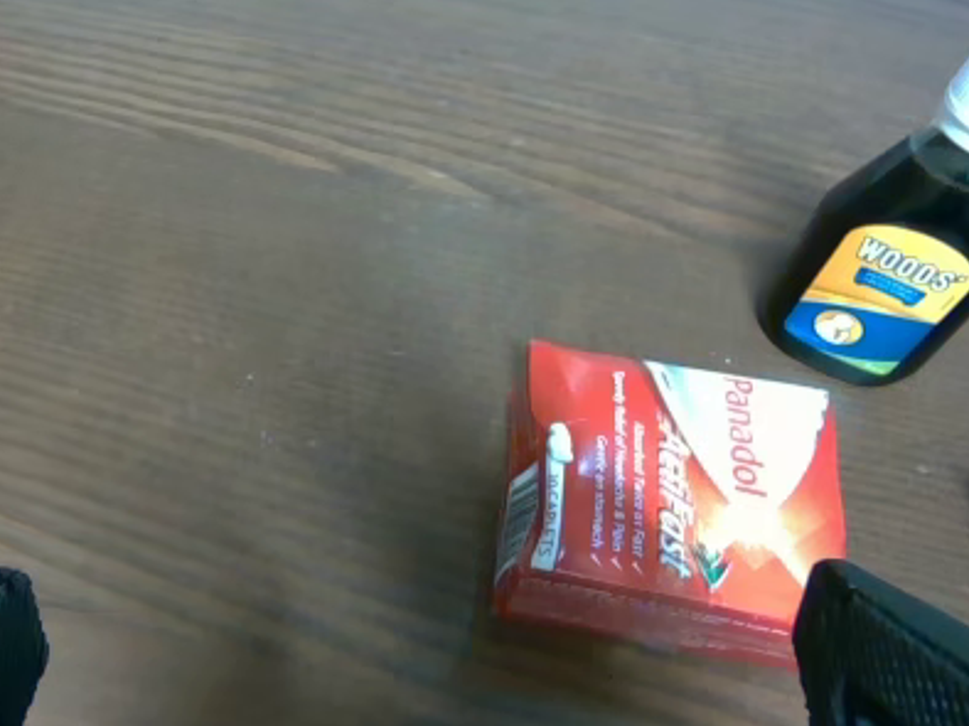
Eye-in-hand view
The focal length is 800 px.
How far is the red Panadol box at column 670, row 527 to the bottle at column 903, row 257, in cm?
about 10.5cm

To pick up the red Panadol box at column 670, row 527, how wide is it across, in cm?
about 8.3cm

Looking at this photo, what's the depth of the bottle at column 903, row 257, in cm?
about 22.1cm

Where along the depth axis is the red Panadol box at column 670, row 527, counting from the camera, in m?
about 0.193m

